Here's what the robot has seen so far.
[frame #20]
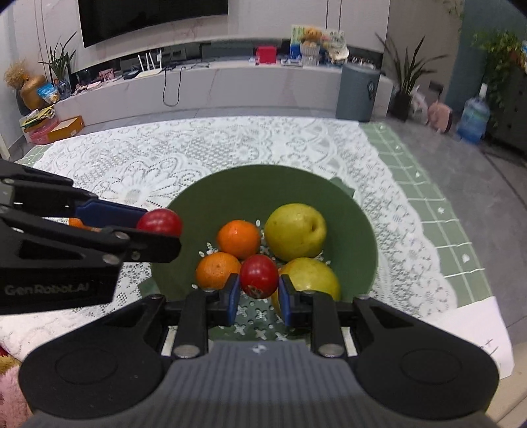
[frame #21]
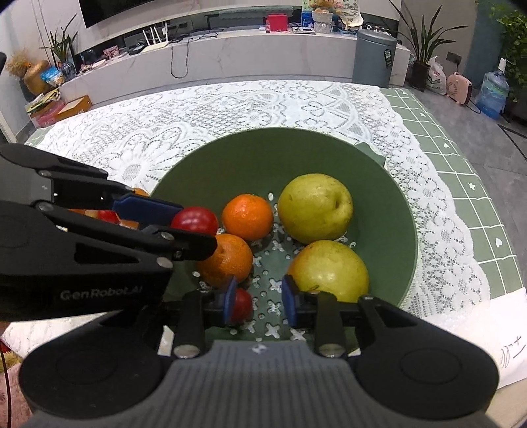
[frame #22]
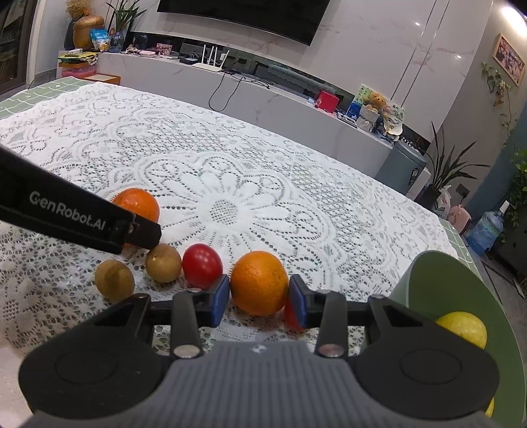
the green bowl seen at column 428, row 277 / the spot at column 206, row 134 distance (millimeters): 357
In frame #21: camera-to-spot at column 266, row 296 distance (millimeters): 212
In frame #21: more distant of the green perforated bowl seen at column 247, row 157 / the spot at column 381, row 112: spot at column 381, row 112
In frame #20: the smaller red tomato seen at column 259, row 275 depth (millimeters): 142
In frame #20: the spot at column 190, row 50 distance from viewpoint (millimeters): 1524
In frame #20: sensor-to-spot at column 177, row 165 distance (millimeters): 420
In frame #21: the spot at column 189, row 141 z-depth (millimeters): 358
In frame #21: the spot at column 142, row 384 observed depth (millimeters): 39
